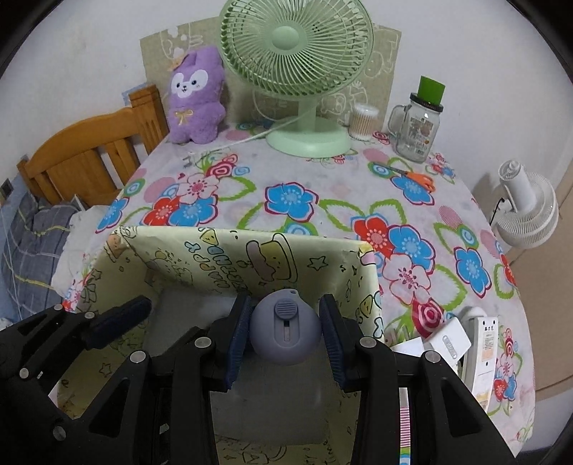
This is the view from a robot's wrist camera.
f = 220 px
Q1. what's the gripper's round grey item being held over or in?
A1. It's being held at the open box with the cartoon print.

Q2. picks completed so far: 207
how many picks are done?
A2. 207 picks are done so far.

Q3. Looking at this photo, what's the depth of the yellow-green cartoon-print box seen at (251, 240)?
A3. Approx. 0.137m

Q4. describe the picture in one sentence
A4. A black gripper holds a rounded grey object at an open cartoon-print box on a table with a floral cloth, with a green fan, a purple plush toy and a glass jar behind it.

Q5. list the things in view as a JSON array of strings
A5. ["black gripper", "rounded grey object", "cartoon-print box", "floral tablecloth", "green fan", "small white fan", "purple plush toy", "glass jar with green lid", "wooden chair", "white cylindrical container"]

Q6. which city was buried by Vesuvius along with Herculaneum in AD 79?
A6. Pompeii

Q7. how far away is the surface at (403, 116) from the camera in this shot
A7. Approx. 0.371m

